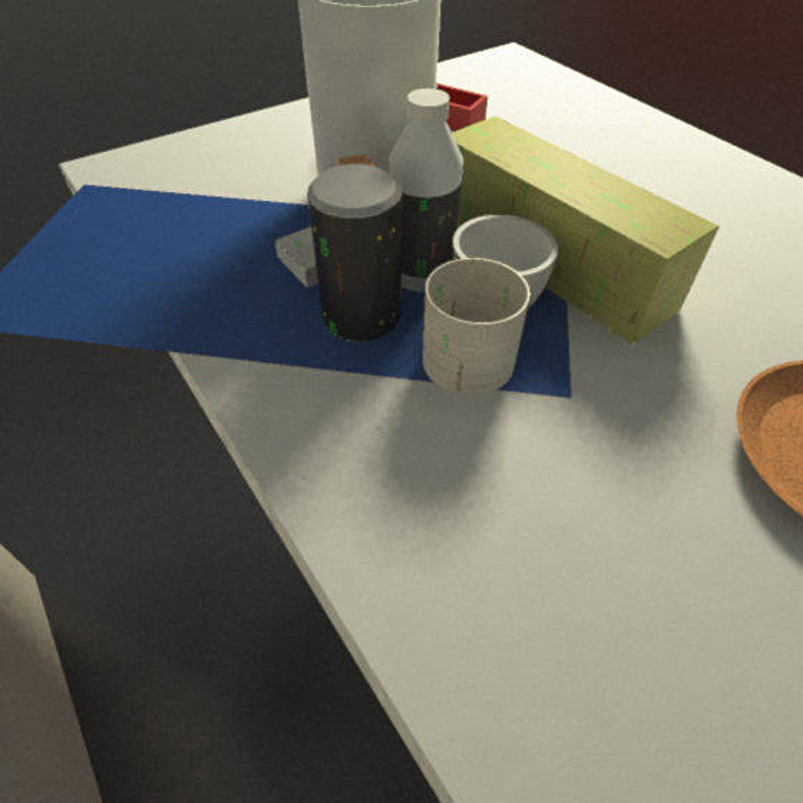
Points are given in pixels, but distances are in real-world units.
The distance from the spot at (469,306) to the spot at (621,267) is 119 mm.
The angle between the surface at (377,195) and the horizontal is 2°.
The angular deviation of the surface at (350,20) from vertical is 0°.
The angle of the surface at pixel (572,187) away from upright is 90°.
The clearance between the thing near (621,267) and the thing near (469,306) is 80 mm.
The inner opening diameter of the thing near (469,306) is 70 mm.
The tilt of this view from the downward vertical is 41°.
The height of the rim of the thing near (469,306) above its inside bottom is 66 mm.
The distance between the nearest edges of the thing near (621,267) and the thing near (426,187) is 41 mm.
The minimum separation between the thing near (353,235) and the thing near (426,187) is 21 mm.
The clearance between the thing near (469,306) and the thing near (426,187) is 54 mm.
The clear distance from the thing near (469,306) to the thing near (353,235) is 30 mm.
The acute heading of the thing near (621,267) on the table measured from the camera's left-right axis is 51°.
